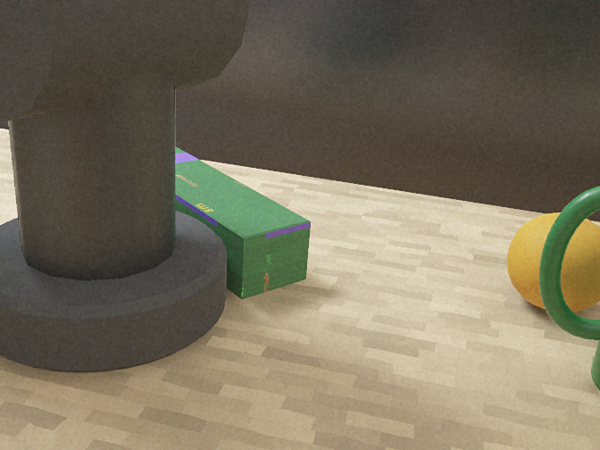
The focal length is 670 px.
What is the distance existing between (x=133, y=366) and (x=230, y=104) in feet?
1.61

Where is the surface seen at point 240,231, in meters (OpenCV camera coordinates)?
(-0.032, 0.004, 0.368)

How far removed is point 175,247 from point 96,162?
7.5 cm

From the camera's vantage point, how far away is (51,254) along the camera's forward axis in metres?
0.31

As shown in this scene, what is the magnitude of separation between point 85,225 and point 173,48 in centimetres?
8.8

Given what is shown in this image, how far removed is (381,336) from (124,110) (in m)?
0.17

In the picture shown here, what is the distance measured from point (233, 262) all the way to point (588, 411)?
7.61 inches

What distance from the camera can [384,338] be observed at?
1.152 ft

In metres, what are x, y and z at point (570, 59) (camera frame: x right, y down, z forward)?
(0.263, -0.161, 0.652)

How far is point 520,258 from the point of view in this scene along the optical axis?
1.233ft

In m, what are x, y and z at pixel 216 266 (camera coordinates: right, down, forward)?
(-0.042, 0.021, 0.340)

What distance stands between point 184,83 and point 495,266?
237 mm

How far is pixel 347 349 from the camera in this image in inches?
13.37

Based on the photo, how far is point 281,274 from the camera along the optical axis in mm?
390

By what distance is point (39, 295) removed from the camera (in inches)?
11.80

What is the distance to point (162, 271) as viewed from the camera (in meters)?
0.33

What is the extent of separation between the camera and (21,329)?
0.30m

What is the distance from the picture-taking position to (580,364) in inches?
13.45
